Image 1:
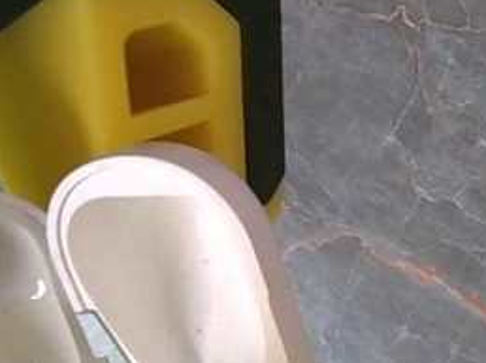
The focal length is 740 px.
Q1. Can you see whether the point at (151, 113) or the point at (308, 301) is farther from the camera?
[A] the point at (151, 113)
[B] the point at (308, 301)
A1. B

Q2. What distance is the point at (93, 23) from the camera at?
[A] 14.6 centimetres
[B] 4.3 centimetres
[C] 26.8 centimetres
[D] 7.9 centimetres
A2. D

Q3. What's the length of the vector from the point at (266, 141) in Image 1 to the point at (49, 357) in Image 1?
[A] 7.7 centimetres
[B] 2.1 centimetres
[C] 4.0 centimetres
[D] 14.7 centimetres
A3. C

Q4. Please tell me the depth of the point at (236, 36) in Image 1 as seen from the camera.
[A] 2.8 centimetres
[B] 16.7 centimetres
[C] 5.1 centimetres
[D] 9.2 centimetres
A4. D

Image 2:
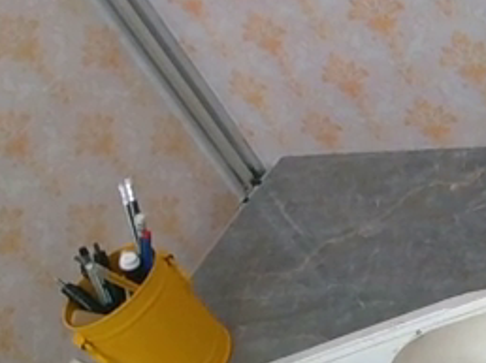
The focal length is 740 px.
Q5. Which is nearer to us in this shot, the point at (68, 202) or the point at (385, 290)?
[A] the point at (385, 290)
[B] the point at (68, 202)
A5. A

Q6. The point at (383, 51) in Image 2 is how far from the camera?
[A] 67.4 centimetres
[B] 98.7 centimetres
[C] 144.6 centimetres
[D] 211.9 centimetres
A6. A

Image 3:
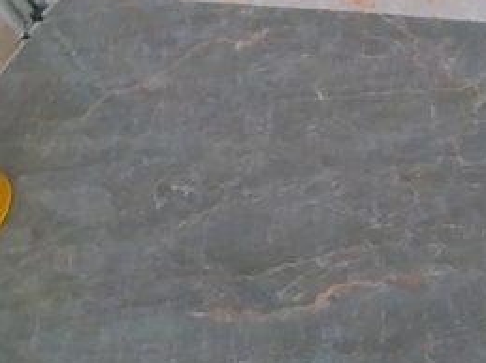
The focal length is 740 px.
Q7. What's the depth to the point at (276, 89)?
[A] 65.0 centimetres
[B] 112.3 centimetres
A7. A

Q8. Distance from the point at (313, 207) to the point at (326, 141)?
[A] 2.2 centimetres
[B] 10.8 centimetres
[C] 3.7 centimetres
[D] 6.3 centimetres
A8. D

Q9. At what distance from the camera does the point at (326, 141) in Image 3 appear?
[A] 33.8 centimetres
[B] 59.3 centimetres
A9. B

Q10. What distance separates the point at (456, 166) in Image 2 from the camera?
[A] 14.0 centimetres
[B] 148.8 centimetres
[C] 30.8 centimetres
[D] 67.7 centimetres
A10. D

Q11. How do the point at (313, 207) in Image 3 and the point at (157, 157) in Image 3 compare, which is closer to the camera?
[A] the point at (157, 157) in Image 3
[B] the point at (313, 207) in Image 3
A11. B

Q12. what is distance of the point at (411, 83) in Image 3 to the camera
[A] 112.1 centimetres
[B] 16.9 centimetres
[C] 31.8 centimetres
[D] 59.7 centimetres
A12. D

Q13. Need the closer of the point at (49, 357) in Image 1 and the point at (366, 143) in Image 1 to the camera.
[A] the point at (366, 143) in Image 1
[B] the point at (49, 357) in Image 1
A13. B

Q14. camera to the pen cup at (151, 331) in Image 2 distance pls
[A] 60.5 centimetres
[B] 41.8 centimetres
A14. A

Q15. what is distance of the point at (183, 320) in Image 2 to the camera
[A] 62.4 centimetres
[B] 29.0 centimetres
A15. A

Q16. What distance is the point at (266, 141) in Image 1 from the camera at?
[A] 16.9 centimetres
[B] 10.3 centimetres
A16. B

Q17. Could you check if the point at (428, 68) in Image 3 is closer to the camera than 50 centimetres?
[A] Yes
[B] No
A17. B

